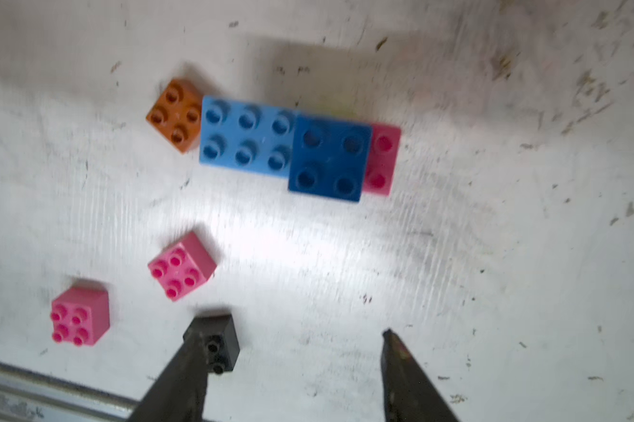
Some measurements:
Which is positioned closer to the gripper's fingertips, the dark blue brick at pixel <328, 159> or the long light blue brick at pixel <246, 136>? the dark blue brick
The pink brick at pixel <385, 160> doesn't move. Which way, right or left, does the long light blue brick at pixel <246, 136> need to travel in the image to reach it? right
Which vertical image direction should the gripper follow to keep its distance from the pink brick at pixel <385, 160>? down
